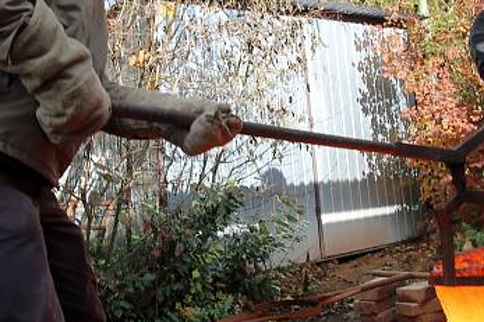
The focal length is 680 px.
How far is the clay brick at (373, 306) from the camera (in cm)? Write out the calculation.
Edges: (352, 304), (393, 306)
True size ≈ 24.9 cm
Size in pixels = sqrt((393 - 352)^2 + (306 - 304)^2) = 41 px
Distance = focal length * true size / size in pixels = 680 * 24.9 / 41 = 413.0 cm
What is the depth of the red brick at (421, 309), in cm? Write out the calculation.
Edges: (396, 311), (440, 306)
True size ≈ 26.3 cm
Size in pixels = sqrt((440 - 396)^2 + (311 - 306)^2) = 44 px
Distance = focal length * true size / size in pixels = 680 * 26.3 / 44 = 406.5 cm
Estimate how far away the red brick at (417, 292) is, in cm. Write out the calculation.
Edges: (396, 293), (434, 293)
True size ≈ 22.3 cm
Size in pixels = 434 - 396 = 38 px
Distance = focal length * true size / size in pixels = 680 * 22.3 / 38 = 399.1 cm
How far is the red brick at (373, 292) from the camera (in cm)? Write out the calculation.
Edges: (356, 295), (395, 295)
True size ≈ 24.0 cm
Size in pixels = 395 - 356 = 39 px
Distance = focal length * true size / size in pixels = 680 * 24.0 / 39 = 418.5 cm
